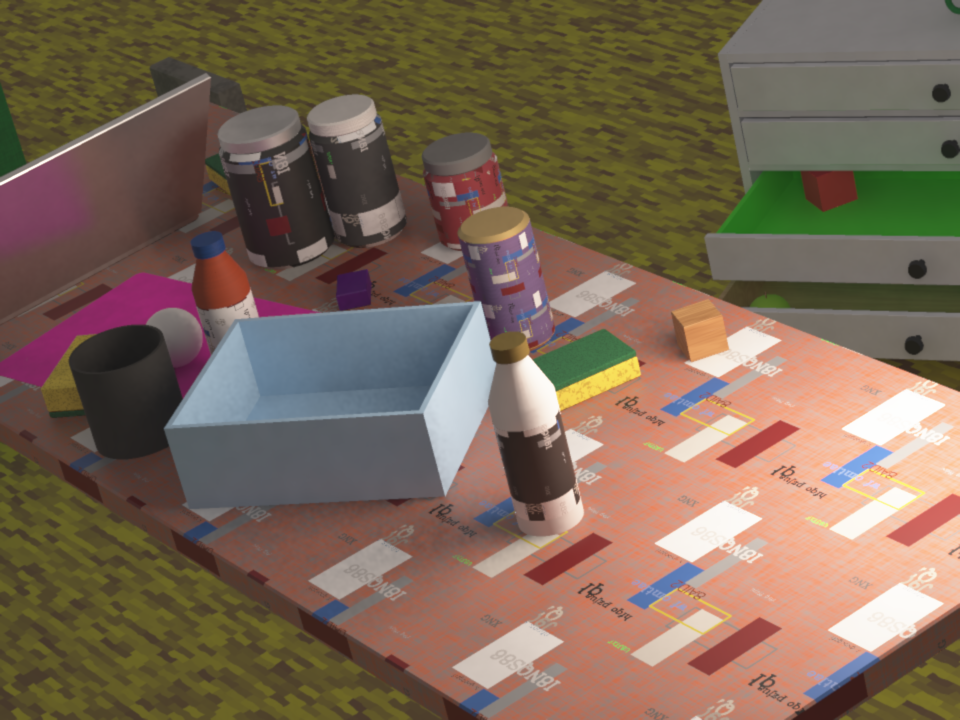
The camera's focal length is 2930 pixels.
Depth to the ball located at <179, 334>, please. 2.76 metres.
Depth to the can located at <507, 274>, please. 2.62 metres.
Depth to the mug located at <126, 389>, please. 2.62 metres.
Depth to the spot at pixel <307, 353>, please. 2.66 metres.
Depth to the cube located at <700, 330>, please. 2.57 metres.
